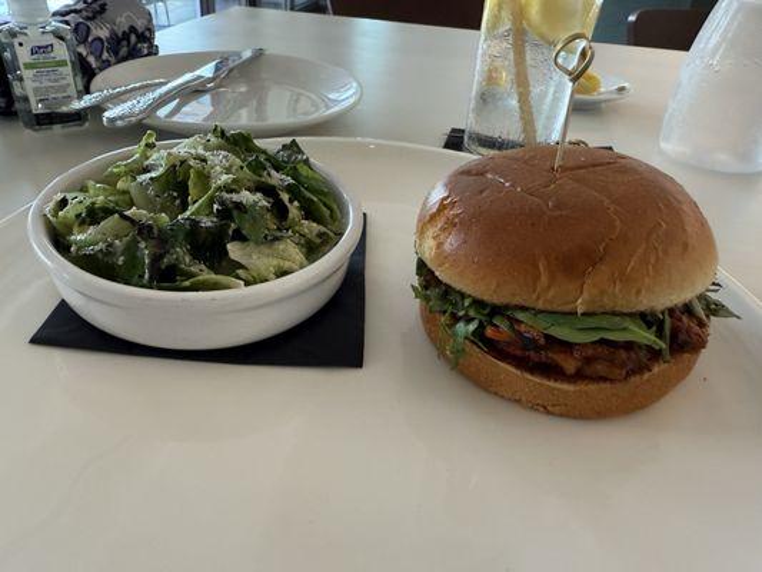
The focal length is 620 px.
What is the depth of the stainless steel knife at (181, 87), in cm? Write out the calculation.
Opposite edges: (104, 124), (263, 50)
Physical span across the line of sight ≈ 10.9 cm
Span in the image = √((263 - 104)² + (124 - 50)²) = 175 px
Distance from the camera = focal length × physical span / span in the image = 620 × 10.9 / 175 = 38.6 cm
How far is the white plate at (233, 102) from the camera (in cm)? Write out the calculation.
Opposite edges: (91, 90), (359, 97)
Physical span across the line of sight ≈ 18.7 cm
Span in the image = √((359 - 91)² + (97 - 90)²) = 268 px
Distance from the camera = focal length × physical span / span in the image = 620 × 18.7 / 268 = 43.3 cm
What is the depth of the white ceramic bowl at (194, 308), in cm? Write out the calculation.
Opposite edges: (27, 218), (359, 241)
Physical span across the line of sight ≈ 11.8 cm
Span in the image = √((359 - 27)² + (241 - 218)²) = 333 px
Distance from the camera = focal length × physical span / span in the image = 620 × 11.8 / 333 = 22.0 cm
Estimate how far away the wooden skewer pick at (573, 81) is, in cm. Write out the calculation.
Opposite edges: (592, 44), (553, 171)
Physical span across the line of sight ≈ 4.9 cm
Span in the image = √((592 - 553)² + (171 - 44)²) = 133 px
Distance from the camera = focal length × physical span / span in the image = 620 × 4.9 / 133 = 22.8 cm
